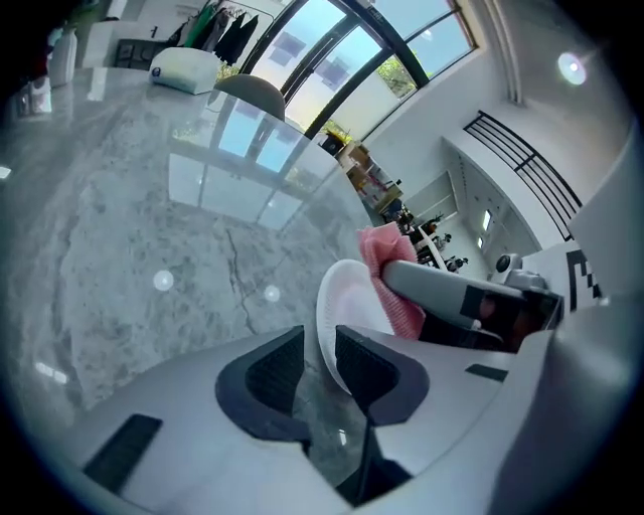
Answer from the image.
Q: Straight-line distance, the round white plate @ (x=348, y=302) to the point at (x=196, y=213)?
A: about 15.9 cm
